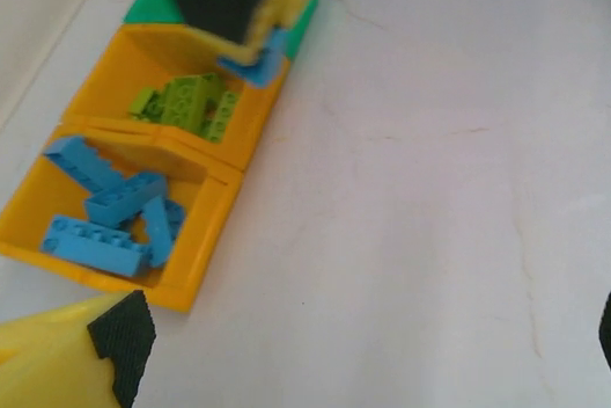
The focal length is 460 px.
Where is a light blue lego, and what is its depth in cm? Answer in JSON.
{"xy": [95, 246], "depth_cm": 35.9}
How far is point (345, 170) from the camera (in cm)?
39.3
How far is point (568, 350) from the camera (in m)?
0.282
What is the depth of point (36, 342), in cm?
7.1
